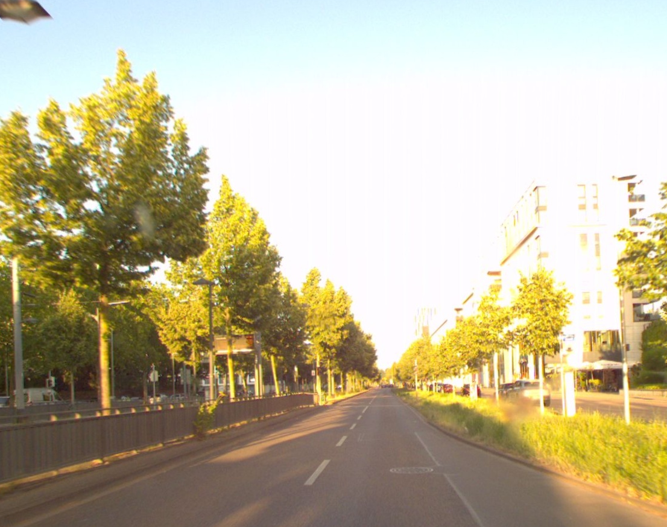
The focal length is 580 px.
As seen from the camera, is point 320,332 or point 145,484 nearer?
point 145,484

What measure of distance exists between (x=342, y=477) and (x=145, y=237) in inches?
219

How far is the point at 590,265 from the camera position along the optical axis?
69.2m

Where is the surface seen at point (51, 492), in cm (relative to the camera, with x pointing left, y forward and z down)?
(383, 781, 307)

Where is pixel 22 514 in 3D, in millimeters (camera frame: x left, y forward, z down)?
(3636, 6696, 2897)

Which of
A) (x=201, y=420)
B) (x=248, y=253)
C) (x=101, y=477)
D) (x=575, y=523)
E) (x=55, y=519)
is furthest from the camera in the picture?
(x=248, y=253)

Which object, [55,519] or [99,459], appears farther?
[99,459]

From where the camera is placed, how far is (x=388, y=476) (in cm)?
914

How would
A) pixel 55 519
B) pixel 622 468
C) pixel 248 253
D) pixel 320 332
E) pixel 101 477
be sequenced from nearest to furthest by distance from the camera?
pixel 55 519 → pixel 622 468 → pixel 101 477 → pixel 248 253 → pixel 320 332

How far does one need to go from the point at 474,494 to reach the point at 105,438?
670 cm

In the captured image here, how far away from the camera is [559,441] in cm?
1119

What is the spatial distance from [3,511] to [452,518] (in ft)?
17.0

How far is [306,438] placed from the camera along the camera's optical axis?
54.0 ft

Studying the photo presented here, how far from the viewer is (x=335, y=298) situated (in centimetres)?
4985

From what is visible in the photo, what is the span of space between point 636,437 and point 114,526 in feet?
34.0

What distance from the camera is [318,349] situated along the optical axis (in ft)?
163

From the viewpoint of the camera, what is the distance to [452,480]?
28.0 ft

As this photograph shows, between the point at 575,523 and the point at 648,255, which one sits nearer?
the point at 575,523

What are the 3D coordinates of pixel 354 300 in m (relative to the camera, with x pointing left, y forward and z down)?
(-1.94, 51.68, 3.31)

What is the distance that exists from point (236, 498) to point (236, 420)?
12124 millimetres

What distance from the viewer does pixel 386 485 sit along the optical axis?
8197 millimetres

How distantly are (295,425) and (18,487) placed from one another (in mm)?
15395

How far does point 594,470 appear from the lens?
808 centimetres
